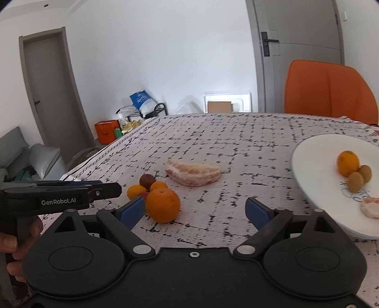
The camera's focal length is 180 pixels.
Question: Camera distance of point (x=277, y=103), in cm?
Answer: The camera is 144 centimeters from point (x=277, y=103).

Question: I'd like to know how much farther point (x=191, y=49) is than point (x=244, y=235) from where the camera is. Give it in cm.
Answer: Roughly 132 centimeters farther from the camera.

Question: Which is at a greater distance from the camera, point (x=87, y=123) or the plate at (x=315, y=151)?
Answer: That's point (x=87, y=123).

